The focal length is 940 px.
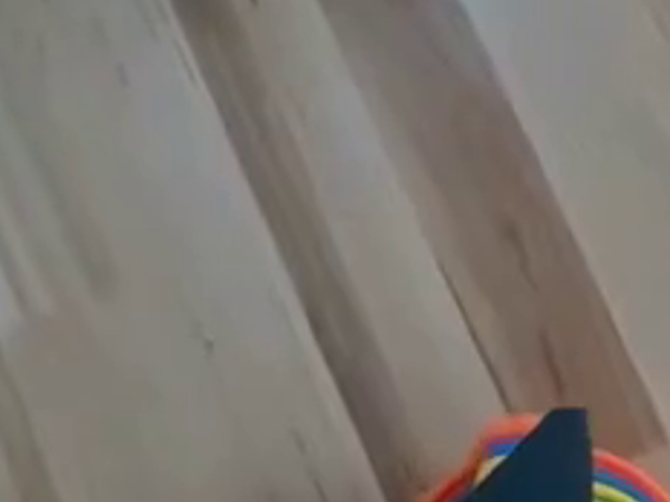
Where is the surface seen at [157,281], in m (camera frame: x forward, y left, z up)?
(0.313, 0.053, -0.010)

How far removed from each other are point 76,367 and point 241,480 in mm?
62

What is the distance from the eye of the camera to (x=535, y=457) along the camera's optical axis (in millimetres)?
86

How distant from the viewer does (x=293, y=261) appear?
12.15 inches

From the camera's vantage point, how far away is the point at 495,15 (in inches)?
12.41

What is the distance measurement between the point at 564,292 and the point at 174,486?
0.134 m

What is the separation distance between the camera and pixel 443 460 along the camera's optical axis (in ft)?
0.953

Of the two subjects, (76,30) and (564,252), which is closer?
(564,252)

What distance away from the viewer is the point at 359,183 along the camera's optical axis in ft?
1.019

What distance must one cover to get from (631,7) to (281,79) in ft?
0.394

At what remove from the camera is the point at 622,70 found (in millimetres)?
306

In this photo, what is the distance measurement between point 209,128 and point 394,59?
0.210 feet

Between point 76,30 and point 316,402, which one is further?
point 76,30

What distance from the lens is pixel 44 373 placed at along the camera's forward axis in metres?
0.312

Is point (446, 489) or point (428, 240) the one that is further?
point (428, 240)

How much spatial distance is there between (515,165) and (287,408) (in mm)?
106

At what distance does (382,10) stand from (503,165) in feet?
0.220

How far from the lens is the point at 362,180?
31.1 cm

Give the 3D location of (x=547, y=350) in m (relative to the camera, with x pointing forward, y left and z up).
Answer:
(0.292, -0.067, -0.032)

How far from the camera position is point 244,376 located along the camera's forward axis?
30.4 centimetres

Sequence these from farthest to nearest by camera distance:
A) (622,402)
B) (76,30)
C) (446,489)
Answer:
(76,30)
(622,402)
(446,489)

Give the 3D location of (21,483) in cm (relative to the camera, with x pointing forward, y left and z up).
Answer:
(30.7, 9.2, -7.0)

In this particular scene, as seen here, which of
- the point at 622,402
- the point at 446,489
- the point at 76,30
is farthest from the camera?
the point at 76,30
